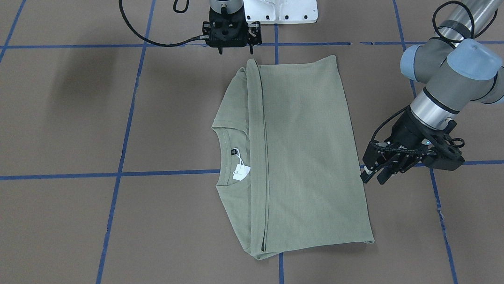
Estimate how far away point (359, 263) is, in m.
0.75
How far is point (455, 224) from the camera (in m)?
0.80
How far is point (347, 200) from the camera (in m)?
0.79
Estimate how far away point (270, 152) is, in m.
0.84
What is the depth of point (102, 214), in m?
0.77
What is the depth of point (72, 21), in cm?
100.2
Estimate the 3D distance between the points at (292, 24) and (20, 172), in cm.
83.1
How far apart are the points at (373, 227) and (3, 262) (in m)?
0.84
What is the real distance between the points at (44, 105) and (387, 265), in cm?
98.3
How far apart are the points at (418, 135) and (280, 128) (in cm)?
39.1
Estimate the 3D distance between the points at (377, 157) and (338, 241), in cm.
23.8
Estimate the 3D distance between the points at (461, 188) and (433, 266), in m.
0.21
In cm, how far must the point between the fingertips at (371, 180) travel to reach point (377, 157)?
9.4
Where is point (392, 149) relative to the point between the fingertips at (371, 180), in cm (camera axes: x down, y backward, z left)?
-7.1, 7.6, -2.4
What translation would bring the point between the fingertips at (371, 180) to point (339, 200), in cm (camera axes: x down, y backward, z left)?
6.4, -9.4, 5.9
